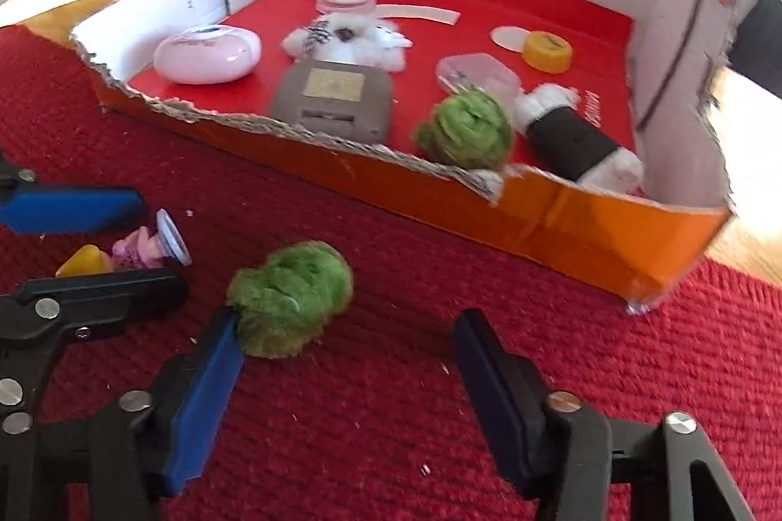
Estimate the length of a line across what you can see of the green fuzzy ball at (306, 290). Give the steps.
True span ≈ 3.5 cm
Edge pixels: (238, 329), (349, 266)
Apparent span = √((349 - 238)² + (329 - 266)²) = 128 px
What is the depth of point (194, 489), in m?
0.096
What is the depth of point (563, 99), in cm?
16.6
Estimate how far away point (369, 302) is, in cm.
13.4
